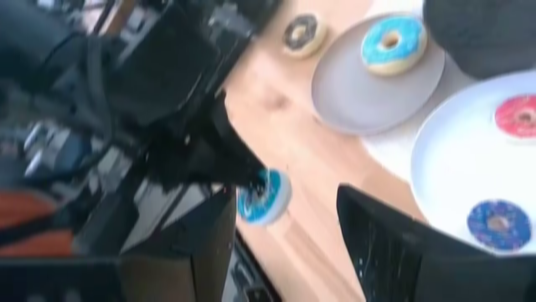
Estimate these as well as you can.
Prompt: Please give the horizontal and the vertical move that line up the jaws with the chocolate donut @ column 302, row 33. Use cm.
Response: 5.2 right; 7.9 up

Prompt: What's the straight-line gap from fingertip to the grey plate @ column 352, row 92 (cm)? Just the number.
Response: 34.3

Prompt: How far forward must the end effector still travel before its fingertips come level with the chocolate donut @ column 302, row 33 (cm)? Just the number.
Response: 43.0

